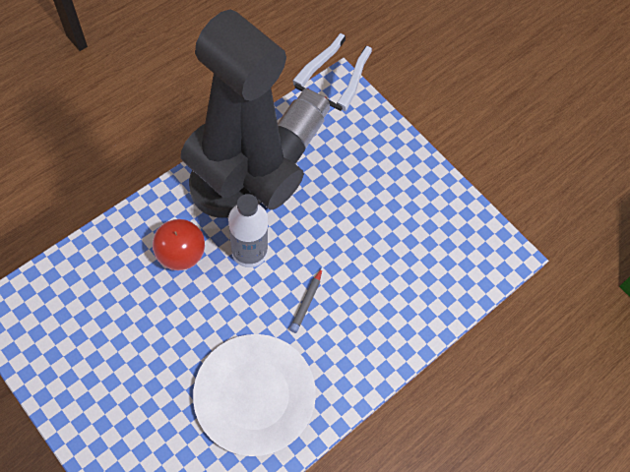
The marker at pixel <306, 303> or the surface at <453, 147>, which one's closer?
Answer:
marker at pixel <306, 303>
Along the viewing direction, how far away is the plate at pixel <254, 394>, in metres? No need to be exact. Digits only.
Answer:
1.12
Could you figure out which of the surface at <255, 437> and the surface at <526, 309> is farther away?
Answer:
surface at <526, 309>
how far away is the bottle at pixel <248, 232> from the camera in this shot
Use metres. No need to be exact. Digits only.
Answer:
1.09
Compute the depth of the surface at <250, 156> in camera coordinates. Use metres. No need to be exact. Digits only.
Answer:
1.13
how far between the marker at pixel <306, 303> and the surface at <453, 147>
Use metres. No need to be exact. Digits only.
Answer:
1.31
